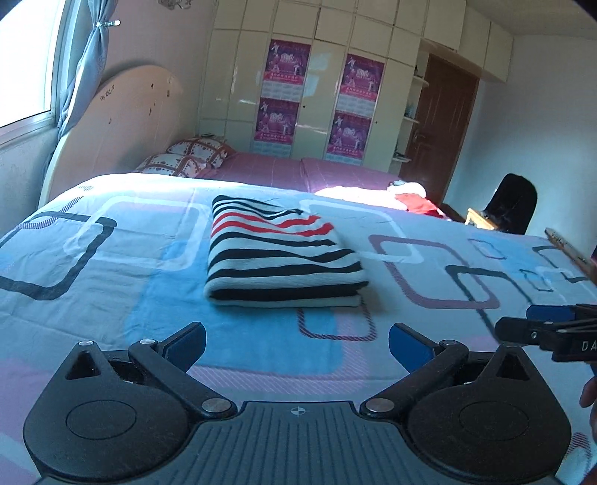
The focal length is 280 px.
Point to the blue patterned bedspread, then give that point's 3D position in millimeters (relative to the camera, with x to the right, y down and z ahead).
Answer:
(112, 283), at (-270, 35, 336)

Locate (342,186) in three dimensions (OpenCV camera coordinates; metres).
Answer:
(0.266, -0.456, 1.709)

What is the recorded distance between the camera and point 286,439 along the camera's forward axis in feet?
0.175

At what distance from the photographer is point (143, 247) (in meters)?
0.421

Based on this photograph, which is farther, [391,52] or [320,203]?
[391,52]

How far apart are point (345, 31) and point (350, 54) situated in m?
0.257

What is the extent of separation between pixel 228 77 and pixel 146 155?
139.5 centimetres

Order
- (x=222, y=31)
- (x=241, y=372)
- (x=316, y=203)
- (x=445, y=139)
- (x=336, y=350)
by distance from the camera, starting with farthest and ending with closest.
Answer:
(x=445, y=139)
(x=222, y=31)
(x=316, y=203)
(x=336, y=350)
(x=241, y=372)

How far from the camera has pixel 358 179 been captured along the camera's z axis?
77.69 inches

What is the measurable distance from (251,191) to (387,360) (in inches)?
21.30

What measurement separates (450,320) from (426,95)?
3488 mm

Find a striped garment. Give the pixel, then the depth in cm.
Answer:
(283,253), 40.4 cm

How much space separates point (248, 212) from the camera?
0.500 m

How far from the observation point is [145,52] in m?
1.082

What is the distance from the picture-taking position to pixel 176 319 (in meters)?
0.316

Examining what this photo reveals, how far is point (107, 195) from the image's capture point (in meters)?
0.543

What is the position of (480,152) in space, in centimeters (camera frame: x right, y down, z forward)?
(235.4, -139.2, 292.6)

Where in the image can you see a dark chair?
(511,205)

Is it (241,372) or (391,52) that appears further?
(391,52)

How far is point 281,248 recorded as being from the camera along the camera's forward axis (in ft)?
1.380
